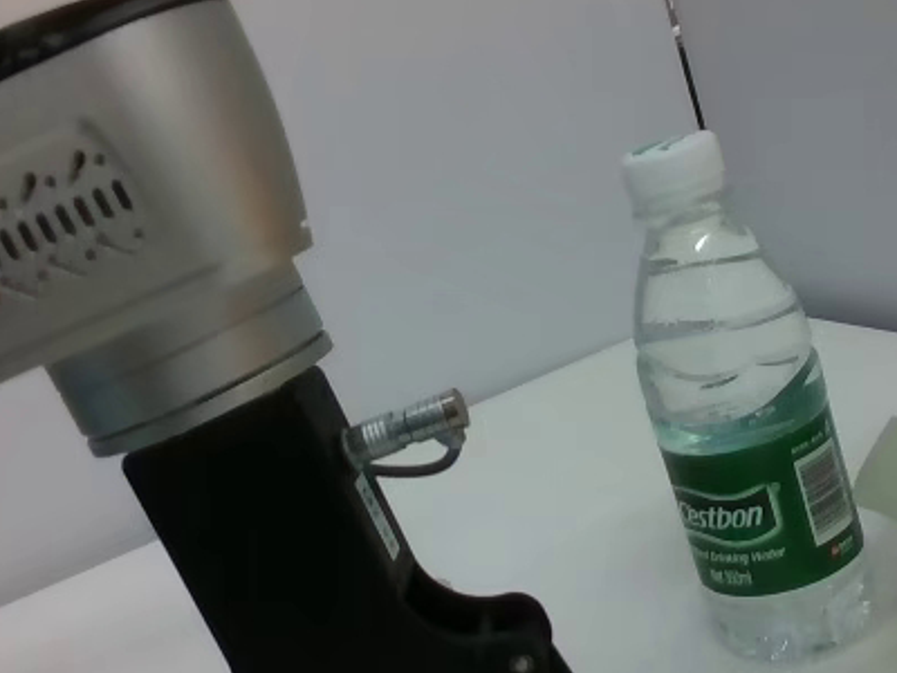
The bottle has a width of 0.06 metres.
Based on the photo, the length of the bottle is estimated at 0.18 metres.
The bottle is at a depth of 0.43 metres.
